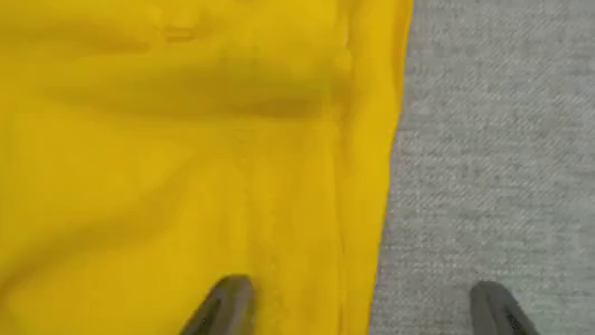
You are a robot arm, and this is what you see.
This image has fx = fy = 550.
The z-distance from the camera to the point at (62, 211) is 10.3 centimeters.
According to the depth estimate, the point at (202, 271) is 10.4 centimeters from the camera.
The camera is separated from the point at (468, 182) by 10.7 centimeters.
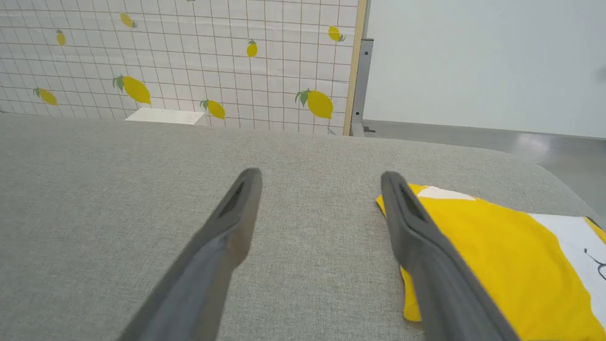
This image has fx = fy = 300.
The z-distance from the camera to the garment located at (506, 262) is 22.9 centimeters.
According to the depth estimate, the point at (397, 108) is 110.4 centimeters from the camera.
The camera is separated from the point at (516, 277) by 22.0 centimeters.
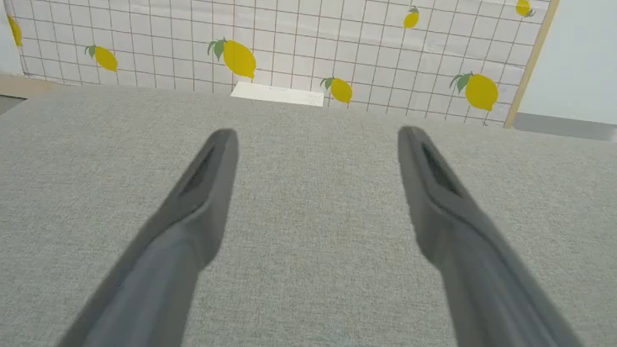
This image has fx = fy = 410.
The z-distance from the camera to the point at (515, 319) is 6.3 centimeters.
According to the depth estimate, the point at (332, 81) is 98.1 centimeters from the camera.
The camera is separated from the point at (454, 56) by 92.3 centimeters.
